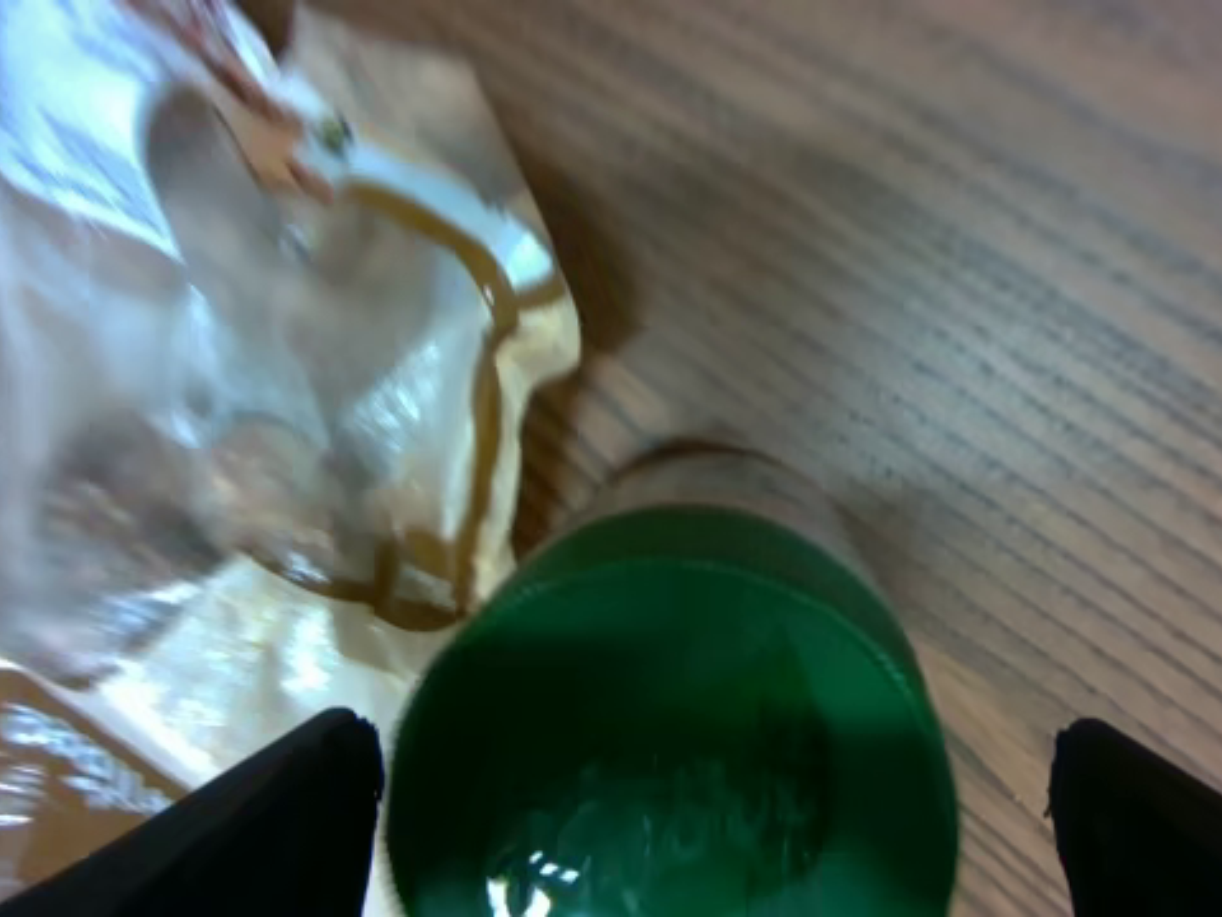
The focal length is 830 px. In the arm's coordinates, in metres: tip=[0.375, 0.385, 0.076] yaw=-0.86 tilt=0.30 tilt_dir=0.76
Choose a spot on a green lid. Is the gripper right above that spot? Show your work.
Green lid: at (670, 747)
Going straight down, the gripper lands at: (732, 758)
Gap right in the image ≈ -0.006 m
Gap up in the image ≈ 0.005 m
Image right, in the arm's axes = (cos(yaw), sin(yaw)) = (cos(-0.86), sin(-0.86)) = (0.652, -0.758)
Image up, in the arm's axes = (-sin(yaw), cos(yaw)) = (0.758, 0.652)
Move = gap right × image right + gap up × image up = -0.006 × (0.652, -0.758) + 0.005 × (0.758, 0.652) = (0.000, 0.008) m
New position = tip + move = (0.375, 0.385) + (0.000, 0.008) = (0.375, 0.393) m
Length of the move = √(0.000² + 0.008²) = 0.008 m
Lined up (within 0.02 m)? 0.008 < 0.02, so yes
